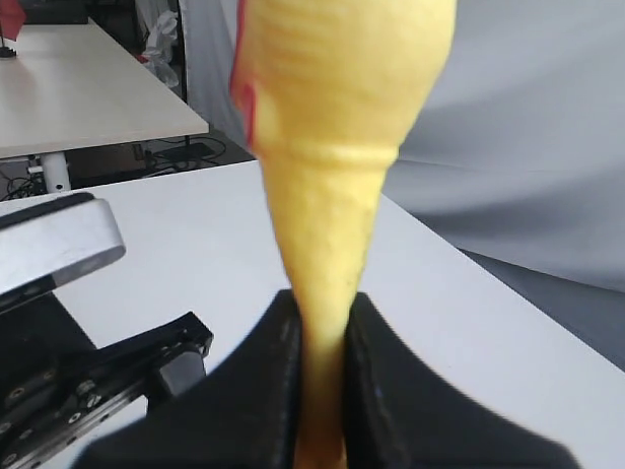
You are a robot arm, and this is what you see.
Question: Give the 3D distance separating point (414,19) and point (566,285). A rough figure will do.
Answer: Roughly 98 centimeters in a straight line.

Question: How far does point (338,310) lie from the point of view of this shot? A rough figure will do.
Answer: About 10 centimeters.

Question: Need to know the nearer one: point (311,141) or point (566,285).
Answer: It looks like point (311,141) is nearer.

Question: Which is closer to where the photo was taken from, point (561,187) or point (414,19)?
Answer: Point (414,19) is nearer the lens.

